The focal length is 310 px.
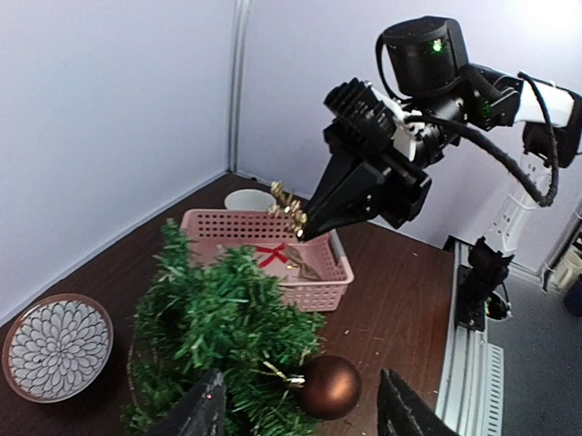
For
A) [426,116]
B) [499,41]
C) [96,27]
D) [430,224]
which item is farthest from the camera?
[430,224]

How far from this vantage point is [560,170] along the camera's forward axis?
0.550 m

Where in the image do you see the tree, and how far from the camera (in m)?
[223, 336], 0.176 m

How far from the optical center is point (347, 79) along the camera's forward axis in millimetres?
701

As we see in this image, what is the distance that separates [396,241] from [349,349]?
35.5cm

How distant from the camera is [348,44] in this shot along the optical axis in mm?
657

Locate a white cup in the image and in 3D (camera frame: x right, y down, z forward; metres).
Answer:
(250, 199), at (-0.113, -0.065, 0.703)

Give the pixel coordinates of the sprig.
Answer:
[288, 211]

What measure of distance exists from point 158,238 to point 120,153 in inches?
8.25

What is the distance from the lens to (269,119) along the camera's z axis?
85.6 cm

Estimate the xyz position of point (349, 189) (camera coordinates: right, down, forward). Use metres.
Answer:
(0.039, -0.029, 0.232)

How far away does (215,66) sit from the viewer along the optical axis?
744mm

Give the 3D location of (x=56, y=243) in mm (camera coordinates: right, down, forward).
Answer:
(-490, 34, 485)

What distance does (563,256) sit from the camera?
23.85 inches

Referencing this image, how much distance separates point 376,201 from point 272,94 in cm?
68.2

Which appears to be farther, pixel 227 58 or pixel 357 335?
pixel 227 58

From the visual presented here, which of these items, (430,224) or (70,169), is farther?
(430,224)

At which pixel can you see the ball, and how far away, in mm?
[328,386], 181 mm

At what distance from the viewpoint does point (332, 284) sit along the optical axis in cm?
48.1

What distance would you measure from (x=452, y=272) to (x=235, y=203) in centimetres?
53.7

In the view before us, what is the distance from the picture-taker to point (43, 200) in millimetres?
434
